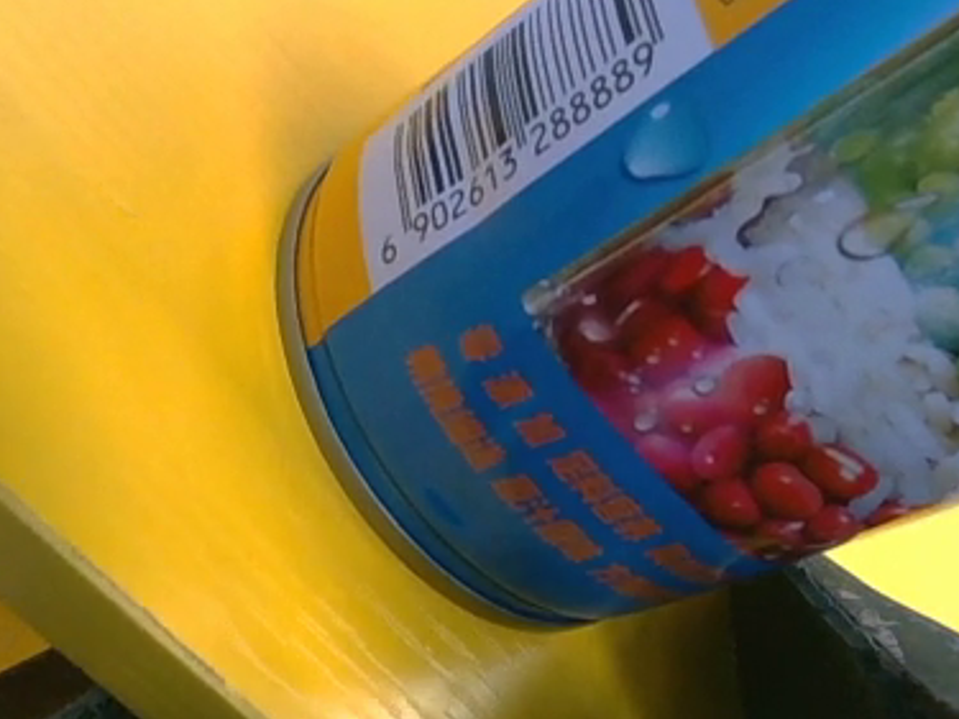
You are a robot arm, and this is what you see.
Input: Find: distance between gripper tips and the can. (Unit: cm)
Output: roughly 9.1 cm
